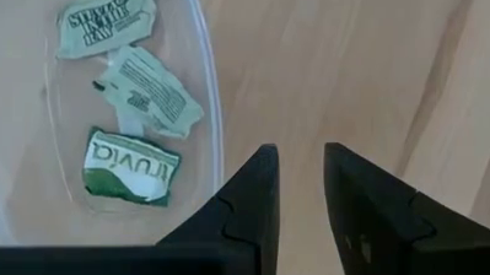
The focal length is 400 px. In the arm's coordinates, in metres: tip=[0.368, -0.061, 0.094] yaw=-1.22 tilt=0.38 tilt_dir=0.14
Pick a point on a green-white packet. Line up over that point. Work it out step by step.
Green-white packet: at (139, 86)
Going straight down, the gripper lands at: (265, 126)
Gap right in the picture: about -0.065 m
Gap up in the picture: about 0.021 m
Picture right, in the arm's axes = (cos(yaw), sin(yaw)) = (cos(-1.22), sin(-1.22)) = (0.344, -0.939)
Picture up, in the arm's axes = (-sin(yaw), cos(yaw)) = (0.939, 0.344)
Move = gap right * picture right + gap up * picture up = -0.065 * (0.344, -0.939) + 0.021 * (0.939, 0.344) = (-0.003, 0.068) m
Target = tip + move = (0.368, -0.061) + (-0.003, 0.068) = (0.365, 0.007) m
Length of the move = sqrt((-0.003)^2 + 0.068^2) = 0.068 m
Lined up before moving (within 0.02 m)? 0.068 >= 0.02, so no
